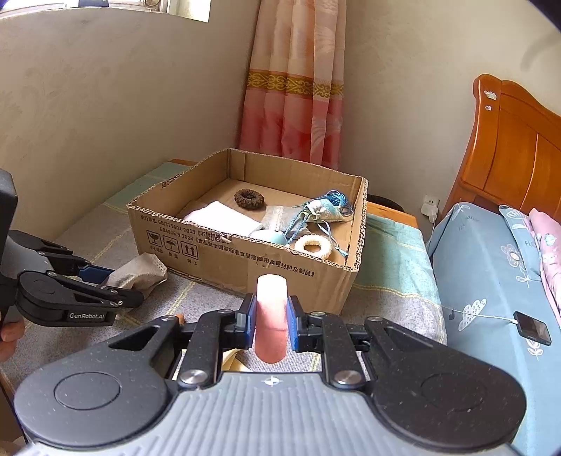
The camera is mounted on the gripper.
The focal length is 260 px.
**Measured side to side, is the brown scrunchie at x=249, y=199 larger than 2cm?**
Yep.

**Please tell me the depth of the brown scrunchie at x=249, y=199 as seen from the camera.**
Approximately 38.4cm.

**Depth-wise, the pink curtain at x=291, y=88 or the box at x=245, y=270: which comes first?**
The box.

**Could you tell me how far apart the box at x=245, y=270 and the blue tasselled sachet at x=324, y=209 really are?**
Approximately 16.7cm.

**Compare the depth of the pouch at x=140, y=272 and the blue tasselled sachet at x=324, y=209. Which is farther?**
The blue tasselled sachet.

